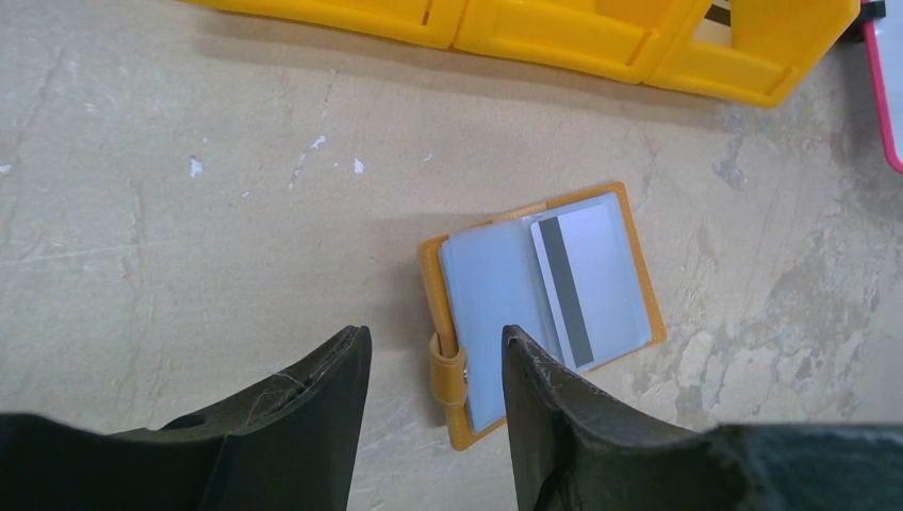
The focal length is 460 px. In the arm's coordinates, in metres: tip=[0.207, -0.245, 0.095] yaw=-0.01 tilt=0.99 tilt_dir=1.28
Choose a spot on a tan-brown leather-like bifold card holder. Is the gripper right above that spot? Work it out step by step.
Tan-brown leather-like bifold card holder: pixel (446, 356)
Spot straight below the gripper: (374, 326)
Gap right in the picture: about 0.026 m
Gap up in the picture: about -0.013 m
Picture right, in the arm's axes = (cos(yaw), sin(yaw)) = (cos(-0.01), sin(-0.01)) = (1.000, -0.010)
Picture up, in the arm's axes = (-sin(yaw), cos(yaw)) = (0.010, 1.000)
Move = gap right * picture right + gap up * picture up = 0.026 * (1.000, -0.010) + (-0.013) * (0.010, 1.000) = (0.026, -0.013) m
Target = tip + move = (0.207, -0.245) + (0.026, -0.013) = (0.233, -0.258) m
Distance to move = sqrt(0.026^2 + (-0.013)^2) = 0.029 m
Lined up (within 0.02 m)? 0.029 >= 0.02, so no
